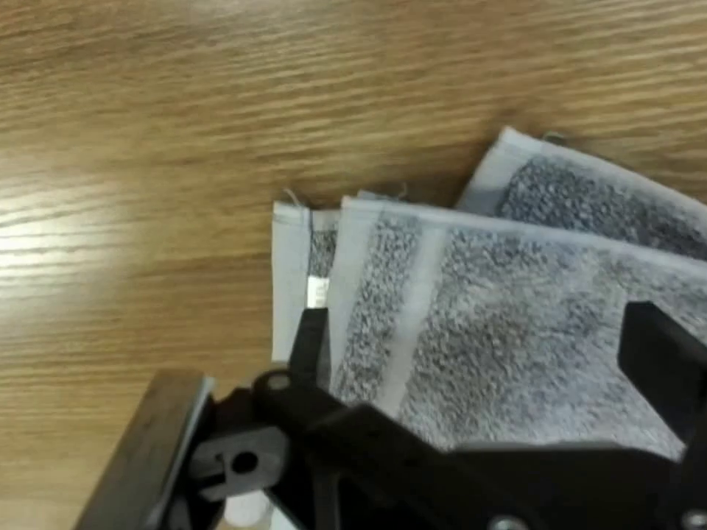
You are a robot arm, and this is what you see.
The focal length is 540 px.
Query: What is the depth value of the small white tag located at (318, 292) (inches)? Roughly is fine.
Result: 9
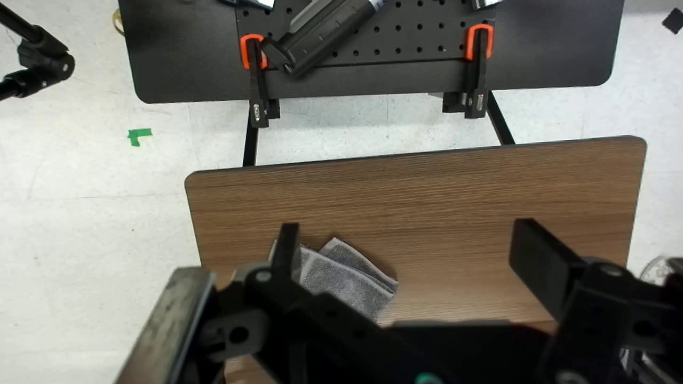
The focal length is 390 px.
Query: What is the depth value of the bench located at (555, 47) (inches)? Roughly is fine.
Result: 19
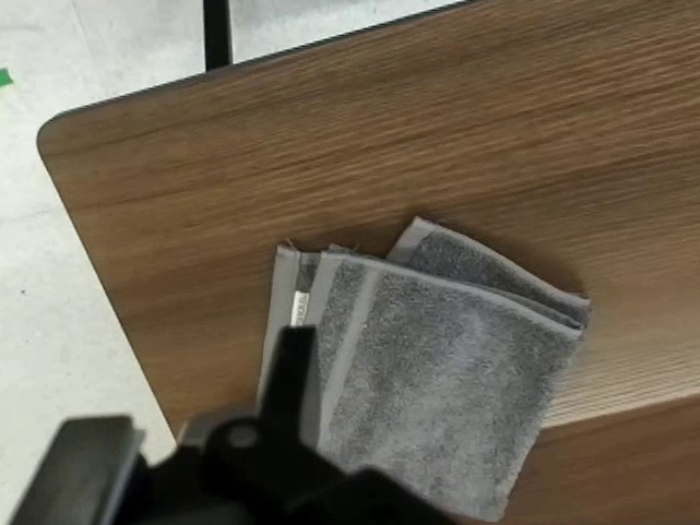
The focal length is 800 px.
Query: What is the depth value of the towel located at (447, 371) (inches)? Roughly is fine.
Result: 20
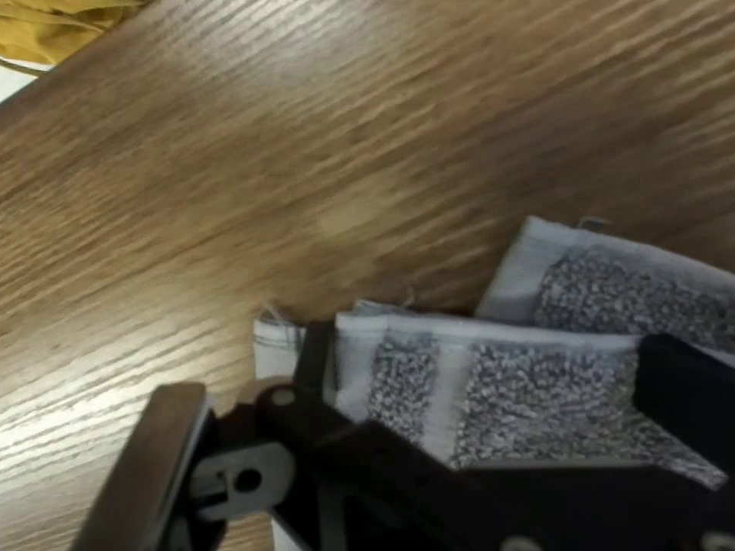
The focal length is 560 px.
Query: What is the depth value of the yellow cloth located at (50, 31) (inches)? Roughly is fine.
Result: 30
